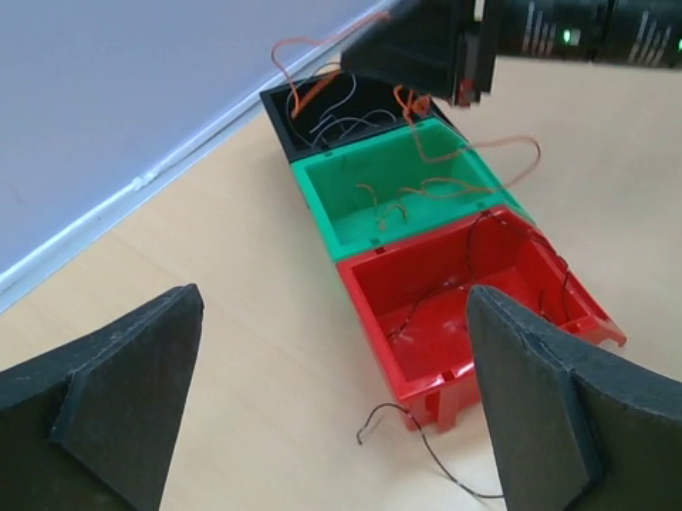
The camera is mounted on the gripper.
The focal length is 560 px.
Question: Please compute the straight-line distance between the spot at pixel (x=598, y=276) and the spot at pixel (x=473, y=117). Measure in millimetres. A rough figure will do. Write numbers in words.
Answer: Two hundred forty-one millimetres

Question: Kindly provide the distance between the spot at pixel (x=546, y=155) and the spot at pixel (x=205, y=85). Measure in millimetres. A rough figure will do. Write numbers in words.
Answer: Three hundred eighty-nine millimetres

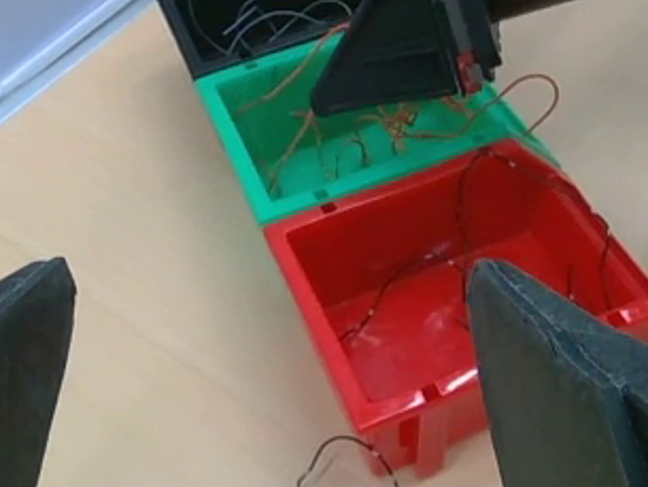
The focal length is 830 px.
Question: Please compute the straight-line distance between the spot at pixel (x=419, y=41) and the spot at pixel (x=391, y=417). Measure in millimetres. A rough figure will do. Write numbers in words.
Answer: One hundred seventy-four millimetres

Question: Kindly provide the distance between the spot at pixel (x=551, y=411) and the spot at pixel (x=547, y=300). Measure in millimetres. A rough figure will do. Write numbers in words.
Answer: Nineteen millimetres

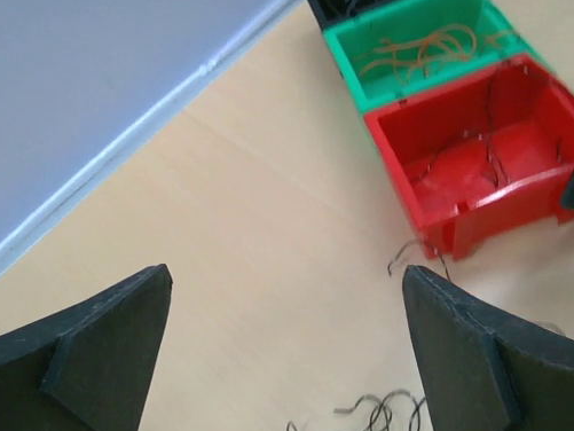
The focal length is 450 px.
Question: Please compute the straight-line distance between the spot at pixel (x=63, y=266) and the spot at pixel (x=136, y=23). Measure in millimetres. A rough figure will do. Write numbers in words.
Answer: Two hundred eighty-seven millimetres

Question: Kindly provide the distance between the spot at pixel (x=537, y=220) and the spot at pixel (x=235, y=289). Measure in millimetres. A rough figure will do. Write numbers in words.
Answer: Two hundred sixty-eight millimetres

